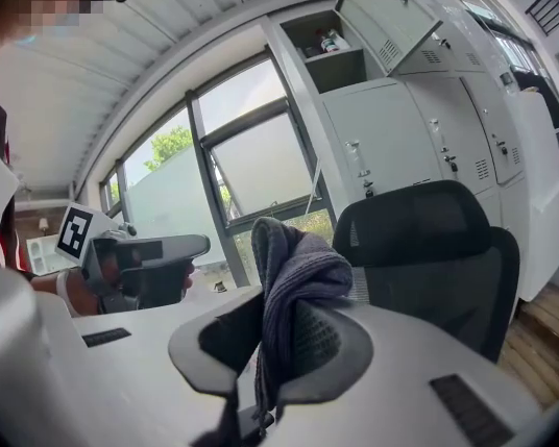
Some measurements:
How far apart are the surface at (292, 249) and the surface at (210, 228) in real space, point to point? 1.55 meters.
Give the depth of the cloth at (292, 268) relative to the camera. 0.09 meters.
I need the actual distance from the surface at (221, 194) to the cloth at (292, 268), not the on-screen one. 1.47 meters.
Depth of the surface at (394, 113) from the viewer? 0.36 meters.
Which of the surface at (210, 228) or the surface at (292, 249) is the shorter distance from the camera? The surface at (292, 249).
